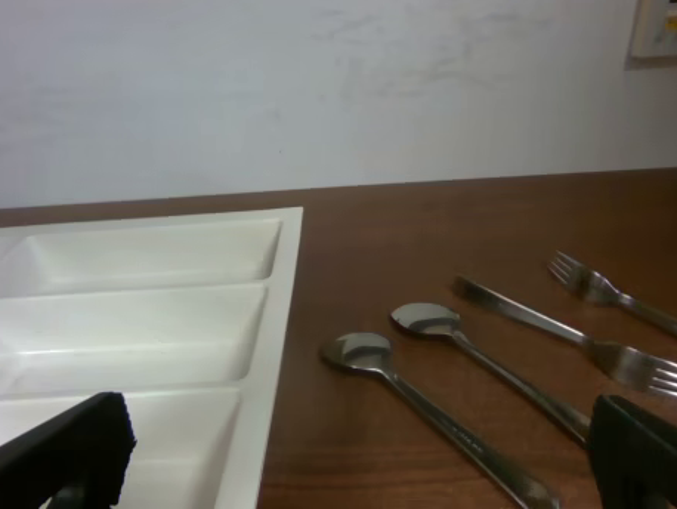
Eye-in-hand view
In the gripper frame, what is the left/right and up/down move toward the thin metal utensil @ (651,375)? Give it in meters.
Right 0.196 m, down 0.140 m
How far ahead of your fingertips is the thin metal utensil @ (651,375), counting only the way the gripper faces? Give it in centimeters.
Approximately 17.9 cm
